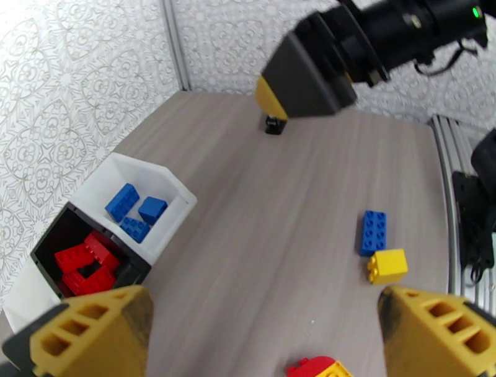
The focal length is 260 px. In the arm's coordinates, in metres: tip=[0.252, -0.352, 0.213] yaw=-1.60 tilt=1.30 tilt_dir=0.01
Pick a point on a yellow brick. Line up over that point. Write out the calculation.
Yellow brick: at (388, 266)
Where the gripper would land: (282, 359)
Offset right in the image ≈ 0.128 m
Offset up in the image ≈ 0.089 m
Image right, in the arm's axes = (cos(yaw), sin(yaw)) = (cos(-1.60), sin(-1.60)) = (-0.029, -1.000)
Image up, in the arm's axes = (-sin(yaw), cos(yaw)) = (1.000, -0.029)
Move = offset right × image right + offset up × image up = 0.128 × (-0.029, -1.000) + 0.089 × (1.000, -0.029) = (0.085, -0.131) m
New position = tip + move = (0.252, -0.352) + (0.085, -0.131) = (0.337, -0.483) m
Distance to move = √(0.085² + (-0.131)²) = 0.156 m
Lined up before the move (within 0.02 m)? 0.156 ≥ 0.02, so no
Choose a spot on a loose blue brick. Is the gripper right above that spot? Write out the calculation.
Loose blue brick: at (372, 233)
Where the gripper would land: (282, 359)
Offset right in the image ≈ 0.124 m
Offset up in the image ≈ 0.143 m
Image right, in the arm's axes = (cos(yaw), sin(yaw)) = (cos(-1.60), sin(-1.60)) = (-0.029, -1.000)
Image up, in the arm's axes = (-sin(yaw), cos(yaw)) = (1.000, -0.029)
Move = offset right × image right + offset up × image up = 0.124 × (-0.029, -1.000) + 0.143 × (1.000, -0.029) = (0.139, -0.128) m
New position = tip + move = (0.252, -0.352) + (0.139, -0.128) = (0.391, -0.480) m
Distance to move = √(0.139² + (-0.128)²) = 0.189 m
Lined up (within 0.02 m)? 0.189 ≥ 0.02, so no
